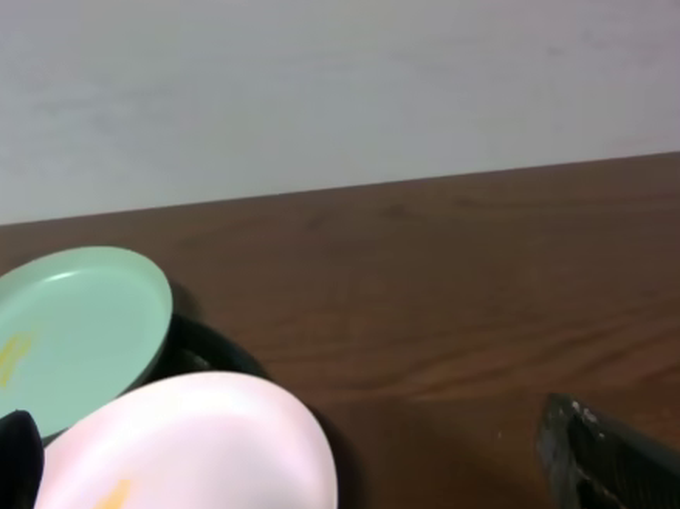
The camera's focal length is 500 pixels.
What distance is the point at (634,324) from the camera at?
37.3cm
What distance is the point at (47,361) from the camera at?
34.1cm
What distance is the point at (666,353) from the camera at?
34.7cm
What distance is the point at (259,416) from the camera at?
27.5cm
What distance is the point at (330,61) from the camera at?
53.9cm
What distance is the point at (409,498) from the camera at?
26.3cm
